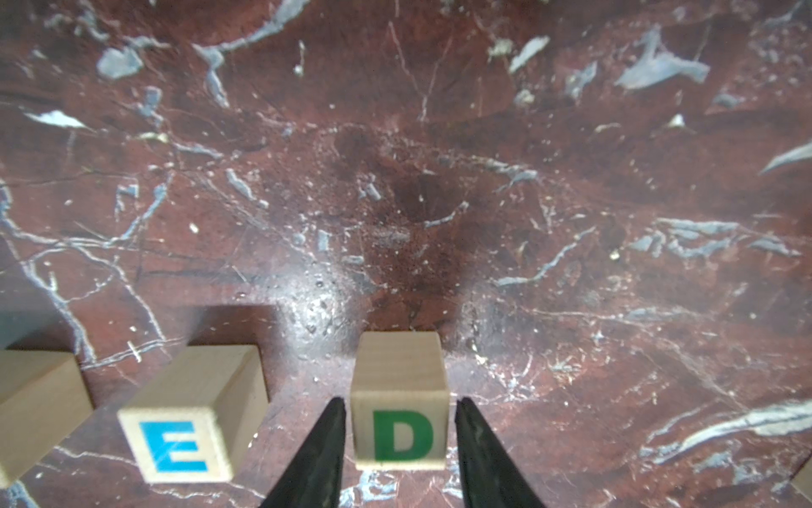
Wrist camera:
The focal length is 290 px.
the cube @ (399, 392) distance from lens: 84 millimeters.
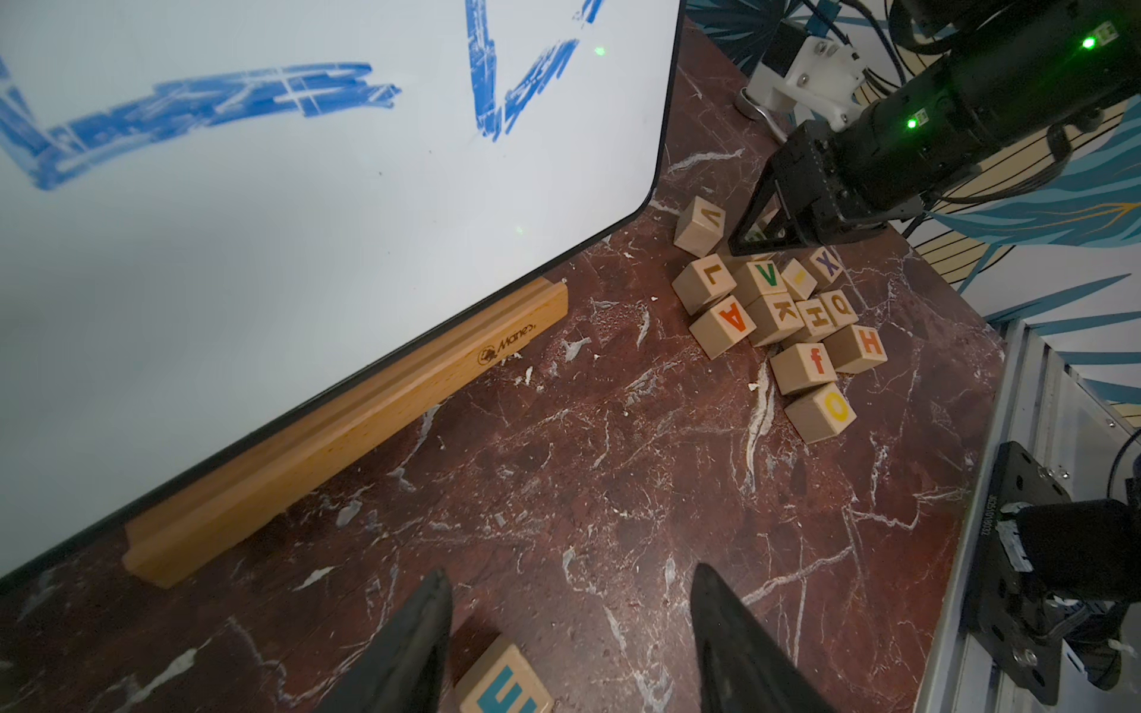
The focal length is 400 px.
the wooden stand distance from lens: 138 millimeters.
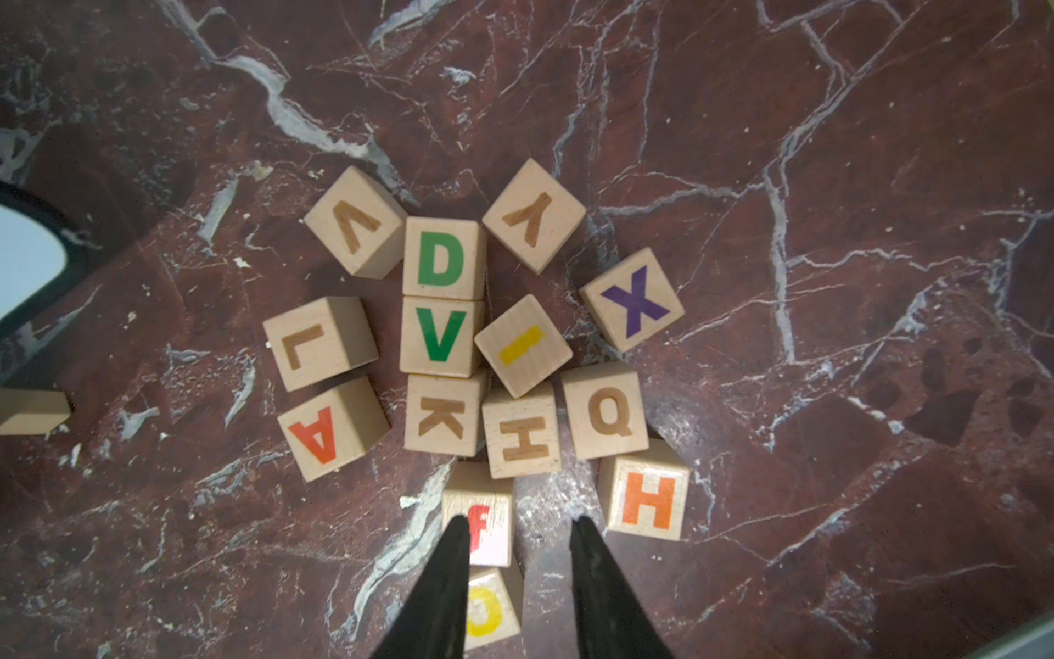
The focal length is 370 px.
the cube @ (631, 298) distance from lens: 146 millimeters.
